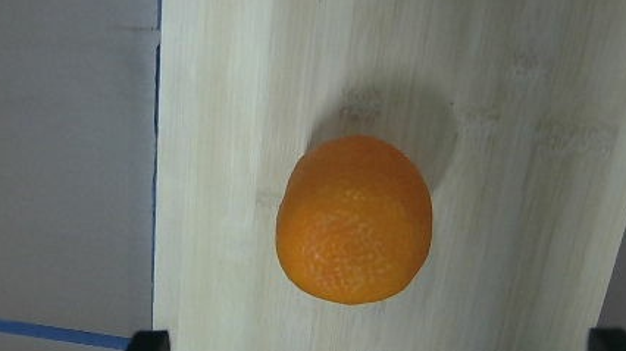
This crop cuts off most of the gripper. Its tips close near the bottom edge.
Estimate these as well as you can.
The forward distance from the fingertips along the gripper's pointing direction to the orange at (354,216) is 4.0 inches.
